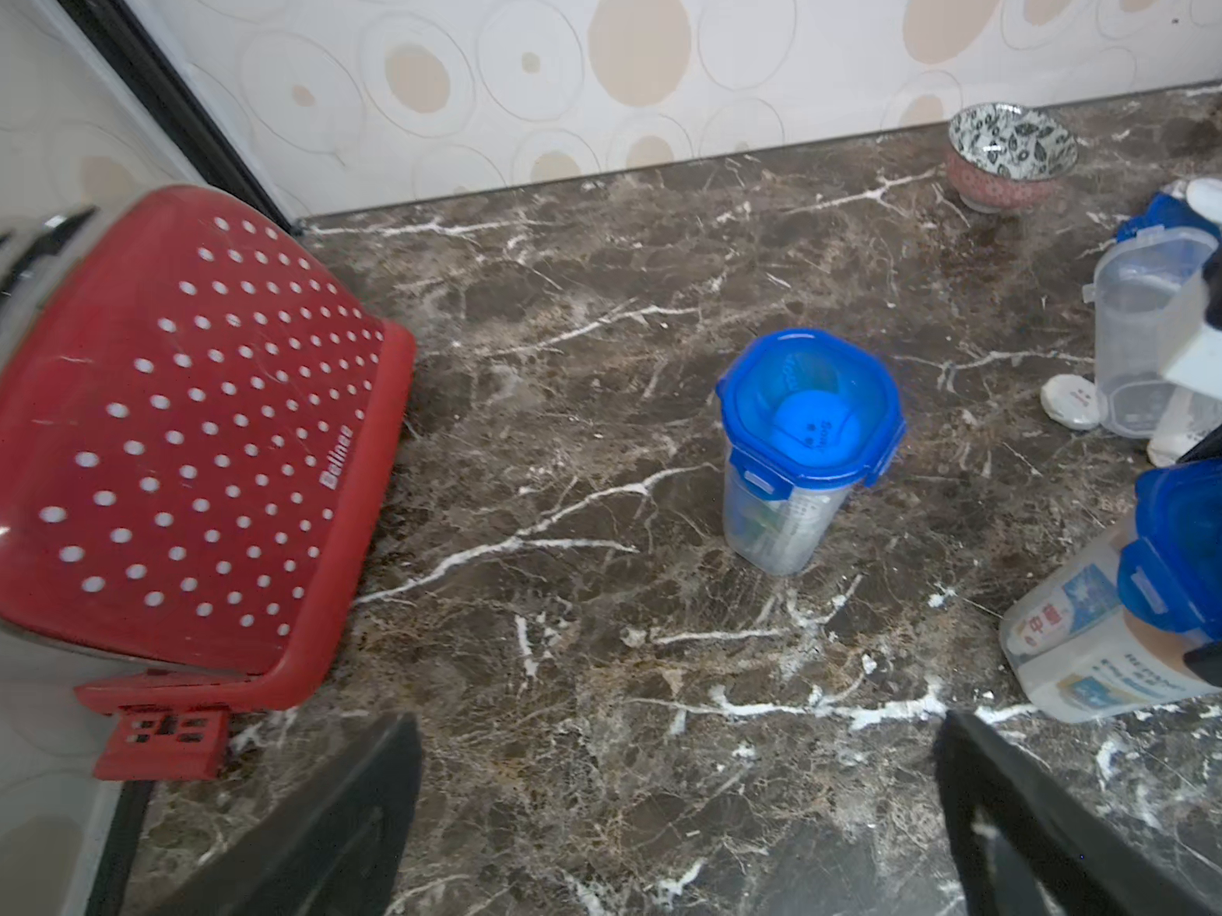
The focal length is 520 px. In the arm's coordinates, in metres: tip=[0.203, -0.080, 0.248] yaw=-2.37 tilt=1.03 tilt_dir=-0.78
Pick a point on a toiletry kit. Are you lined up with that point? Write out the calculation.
Toiletry kit: pixel (1068, 629)
Spot straight below the gripper: (690, 780)
Gap right in the picture ≈ 0.197 m
Gap up in the picture ≈ 0.061 m
Picture right, in the arm's axes = (cos(yaw), sin(yaw)) = (cos(-2.37), sin(-2.37)) = (-0.717, -0.697)
Picture up, in the arm's axes = (-sin(yaw), cos(yaw)) = (0.697, -0.717)
Move = gap right × picture right + gap up × picture up = 0.197 × (-0.717, -0.697) + 0.061 × (0.697, -0.717) = (-0.099, -0.181) m
New position = tip + move = (0.203, -0.080) + (-0.099, -0.181) = (0.104, -0.261) m
Length of the move = √((-0.099)² + (-0.181)²) = 0.206 m
Lined up (within 0.02 m)? 0.206 ≥ 0.02, so no
